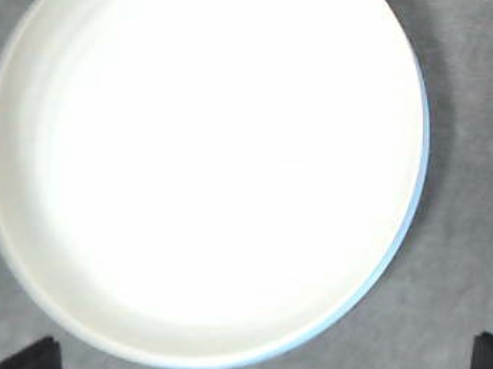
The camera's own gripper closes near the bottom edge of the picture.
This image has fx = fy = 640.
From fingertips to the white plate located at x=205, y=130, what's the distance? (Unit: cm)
20.9 cm
